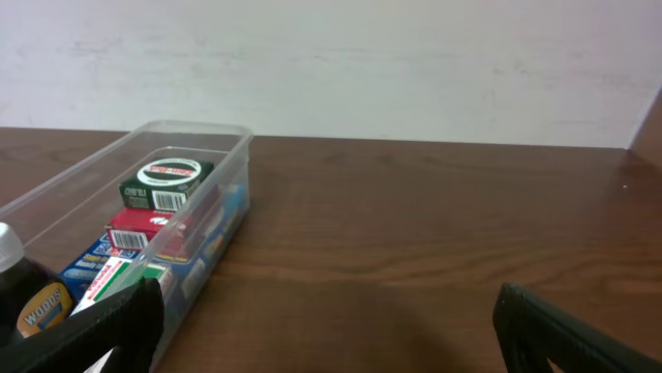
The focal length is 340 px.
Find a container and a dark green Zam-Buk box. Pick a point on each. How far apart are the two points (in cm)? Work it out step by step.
Container: pixel (58, 217), depth ≈ 28.0 cm
Dark green Zam-Buk box: pixel (159, 188), depth ≈ 28.7 cm
Gap across the image ≈ 8.6 cm
Depth gap = 28.7 - 28.0 = 0.7 cm
Straight-line distance = sqrt(gap across the image^2 + depth gap^2) = sqrt(8.6^2 + 0.7^2) = 8.6 cm
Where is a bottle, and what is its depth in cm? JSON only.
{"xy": [37, 305], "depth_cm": 21.4}
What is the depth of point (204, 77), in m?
0.57
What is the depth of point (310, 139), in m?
0.61
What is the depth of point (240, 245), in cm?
36.4
